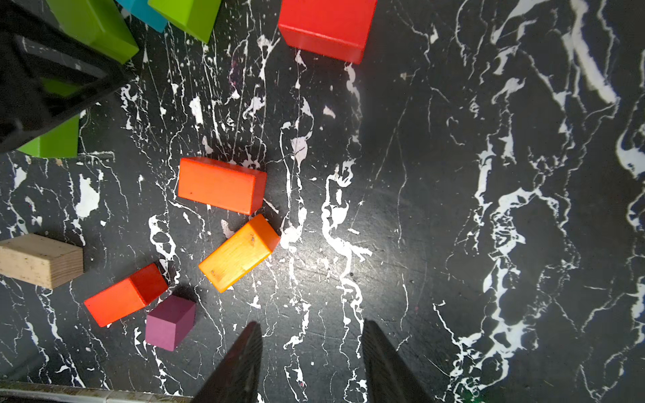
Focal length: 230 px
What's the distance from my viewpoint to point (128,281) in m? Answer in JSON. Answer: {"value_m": 0.198}
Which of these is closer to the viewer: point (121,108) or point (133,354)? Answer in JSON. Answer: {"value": "point (121,108)"}
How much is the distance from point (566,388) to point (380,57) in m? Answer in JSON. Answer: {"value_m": 0.317}
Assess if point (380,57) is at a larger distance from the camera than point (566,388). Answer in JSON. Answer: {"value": false}
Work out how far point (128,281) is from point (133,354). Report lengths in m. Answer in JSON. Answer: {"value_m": 0.118}
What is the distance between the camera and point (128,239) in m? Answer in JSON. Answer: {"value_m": 0.225}
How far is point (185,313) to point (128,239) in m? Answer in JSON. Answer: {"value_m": 0.090}
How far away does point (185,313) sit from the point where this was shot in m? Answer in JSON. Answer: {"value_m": 0.216}
